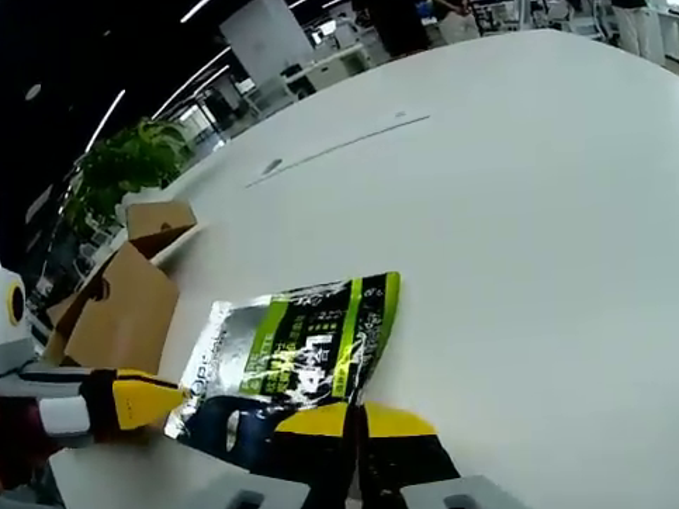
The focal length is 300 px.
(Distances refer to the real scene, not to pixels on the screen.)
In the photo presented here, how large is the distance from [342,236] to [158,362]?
20.9 cm

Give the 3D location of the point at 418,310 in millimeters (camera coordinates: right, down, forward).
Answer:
(40, 29, 147)

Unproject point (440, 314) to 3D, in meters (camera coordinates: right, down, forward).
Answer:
(0.050, 0.029, 0.139)

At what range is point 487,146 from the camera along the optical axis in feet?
0.717

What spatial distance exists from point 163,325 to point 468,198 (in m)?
0.302

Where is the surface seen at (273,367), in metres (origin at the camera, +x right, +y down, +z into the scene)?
(-0.039, 0.066, 0.162)

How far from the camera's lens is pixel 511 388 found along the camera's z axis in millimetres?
96

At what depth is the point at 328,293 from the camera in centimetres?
18.5

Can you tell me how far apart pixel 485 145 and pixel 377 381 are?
21.0 centimetres

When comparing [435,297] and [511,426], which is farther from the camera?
[435,297]

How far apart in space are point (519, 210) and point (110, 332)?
32.4cm

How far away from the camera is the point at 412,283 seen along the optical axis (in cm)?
16.1

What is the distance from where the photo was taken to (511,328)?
11.4cm

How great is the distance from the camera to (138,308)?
0.240 m

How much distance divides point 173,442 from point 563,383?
235 mm

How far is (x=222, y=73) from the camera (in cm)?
453.7

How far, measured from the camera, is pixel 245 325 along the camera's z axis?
204 mm

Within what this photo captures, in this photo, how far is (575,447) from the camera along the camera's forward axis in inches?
2.52

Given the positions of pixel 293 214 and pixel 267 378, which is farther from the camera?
pixel 293 214

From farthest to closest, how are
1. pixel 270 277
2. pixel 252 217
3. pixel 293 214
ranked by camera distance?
pixel 252 217 > pixel 293 214 > pixel 270 277

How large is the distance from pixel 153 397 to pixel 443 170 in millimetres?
263

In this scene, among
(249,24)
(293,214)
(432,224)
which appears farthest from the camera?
(249,24)

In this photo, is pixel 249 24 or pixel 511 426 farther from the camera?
pixel 249 24
